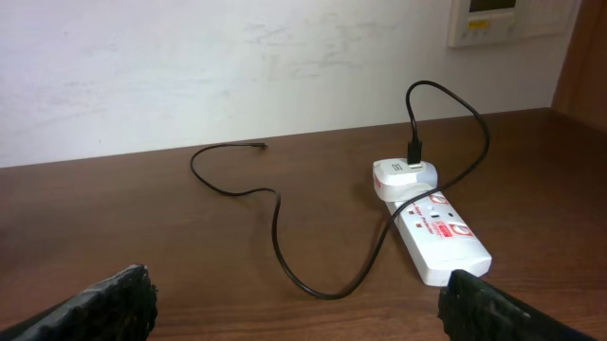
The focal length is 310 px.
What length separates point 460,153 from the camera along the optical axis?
50.2cm

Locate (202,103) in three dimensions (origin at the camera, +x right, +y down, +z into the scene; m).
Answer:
(-0.187, -0.126, 0.586)

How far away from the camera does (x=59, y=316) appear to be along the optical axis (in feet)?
0.20

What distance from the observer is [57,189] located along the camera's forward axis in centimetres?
51.9

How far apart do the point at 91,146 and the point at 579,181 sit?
2.687ft

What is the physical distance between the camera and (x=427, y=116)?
2.071 feet

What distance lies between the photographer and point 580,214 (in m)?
0.35

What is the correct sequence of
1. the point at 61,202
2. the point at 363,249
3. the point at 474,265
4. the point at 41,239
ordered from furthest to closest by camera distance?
the point at 61,202, the point at 41,239, the point at 363,249, the point at 474,265

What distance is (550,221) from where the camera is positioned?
1.139 feet

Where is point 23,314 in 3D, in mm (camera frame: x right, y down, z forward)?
(-273, 143, 300)

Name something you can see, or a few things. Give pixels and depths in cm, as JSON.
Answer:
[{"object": "socket", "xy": [438, 240], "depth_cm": 30.0}, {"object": "pale wall", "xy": [238, 66], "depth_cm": 55.8}]

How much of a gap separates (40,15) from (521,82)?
0.88 m

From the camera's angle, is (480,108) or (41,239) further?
(480,108)

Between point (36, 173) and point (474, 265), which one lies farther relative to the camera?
point (36, 173)

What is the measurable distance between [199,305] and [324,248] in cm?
14.0

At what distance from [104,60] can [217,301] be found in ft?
1.57

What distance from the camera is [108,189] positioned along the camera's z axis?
0.50 meters

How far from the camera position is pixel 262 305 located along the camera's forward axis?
28.6cm
